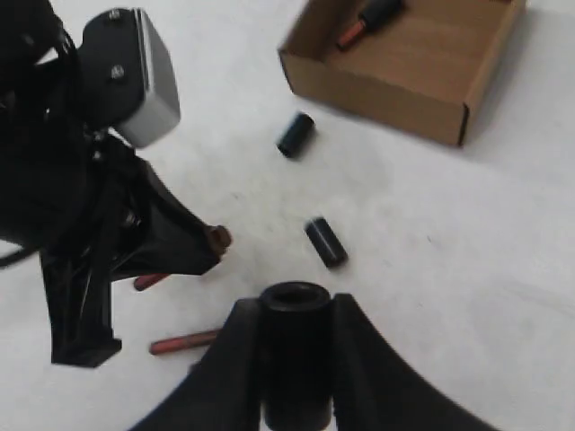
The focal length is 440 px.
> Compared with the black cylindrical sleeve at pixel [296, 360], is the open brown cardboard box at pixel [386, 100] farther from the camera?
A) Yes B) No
A) Yes
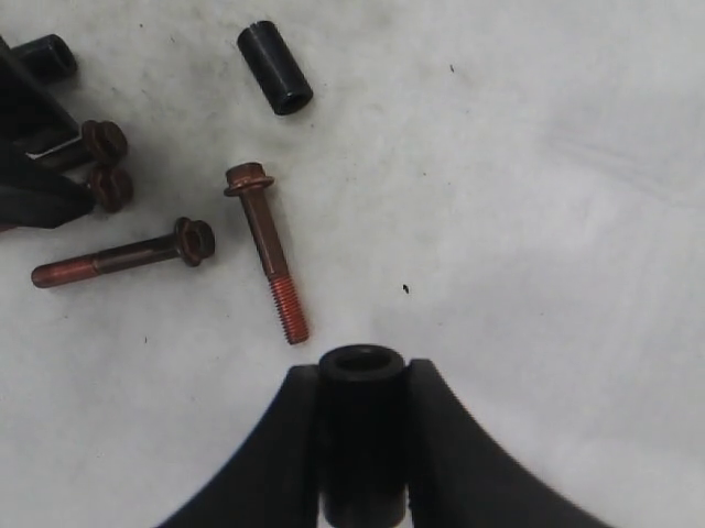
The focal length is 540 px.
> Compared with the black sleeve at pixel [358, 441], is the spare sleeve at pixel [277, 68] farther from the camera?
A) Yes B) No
A) Yes
